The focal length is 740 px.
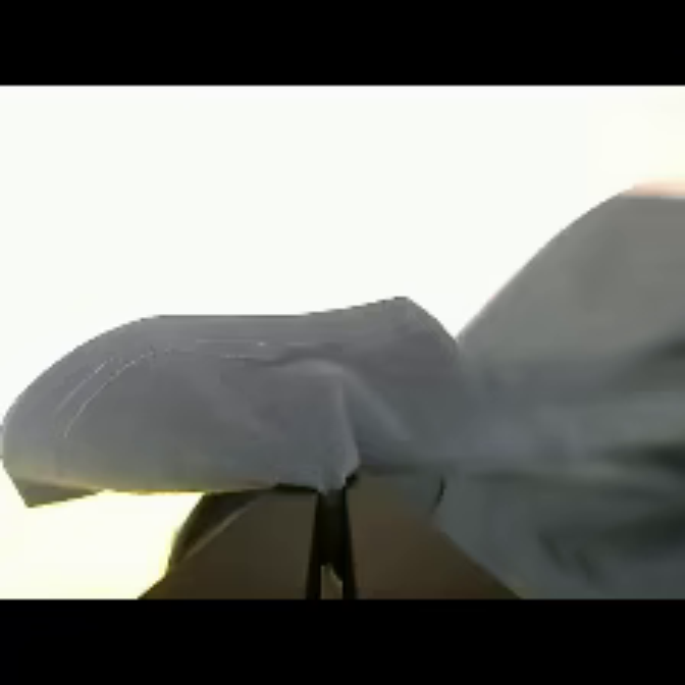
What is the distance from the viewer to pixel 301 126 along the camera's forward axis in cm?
45.7

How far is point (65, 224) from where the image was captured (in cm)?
40.6

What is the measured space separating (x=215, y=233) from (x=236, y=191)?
1.17 inches

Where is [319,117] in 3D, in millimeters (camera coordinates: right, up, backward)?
(0, 149, -462)

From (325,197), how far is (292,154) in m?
0.033

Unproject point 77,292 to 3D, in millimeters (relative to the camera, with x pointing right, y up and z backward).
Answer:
(-134, 35, -407)

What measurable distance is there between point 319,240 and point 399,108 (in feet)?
0.354

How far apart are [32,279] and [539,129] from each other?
35.3 cm

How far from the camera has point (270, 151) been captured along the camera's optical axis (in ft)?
1.473

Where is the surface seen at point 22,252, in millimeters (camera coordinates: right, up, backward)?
(-161, 56, -399)

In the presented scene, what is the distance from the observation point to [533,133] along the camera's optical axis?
51.5 cm

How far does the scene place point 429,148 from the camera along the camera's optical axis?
19.31 inches

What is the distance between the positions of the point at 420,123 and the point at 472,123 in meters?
0.040

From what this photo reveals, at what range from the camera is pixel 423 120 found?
48.7cm

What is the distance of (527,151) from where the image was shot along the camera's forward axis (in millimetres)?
514

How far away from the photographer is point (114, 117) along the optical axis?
0.417 meters

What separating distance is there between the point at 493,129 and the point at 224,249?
8.32 inches

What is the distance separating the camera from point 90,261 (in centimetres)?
41.0
